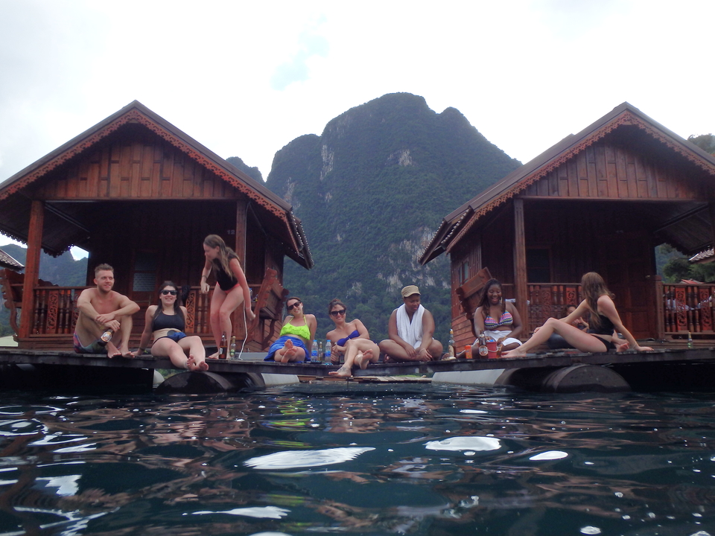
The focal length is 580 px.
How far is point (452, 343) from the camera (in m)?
5.995
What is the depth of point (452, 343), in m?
5.995
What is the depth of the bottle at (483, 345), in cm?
601.1
